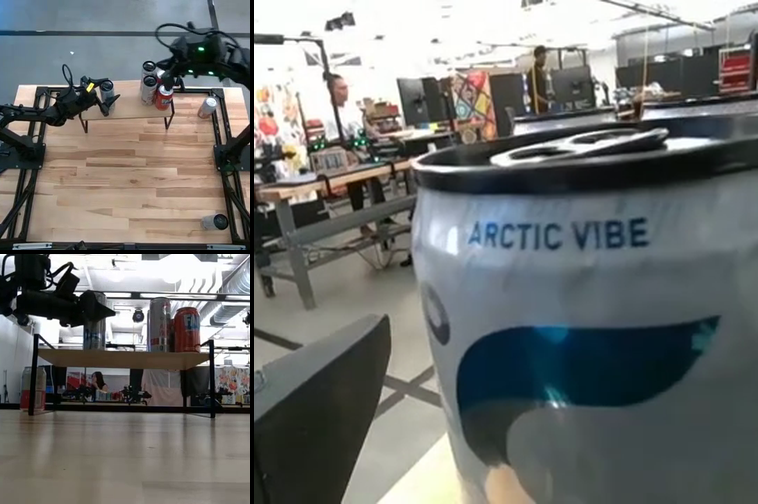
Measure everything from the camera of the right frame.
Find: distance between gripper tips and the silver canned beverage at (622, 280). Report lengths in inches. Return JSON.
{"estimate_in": 2.2}

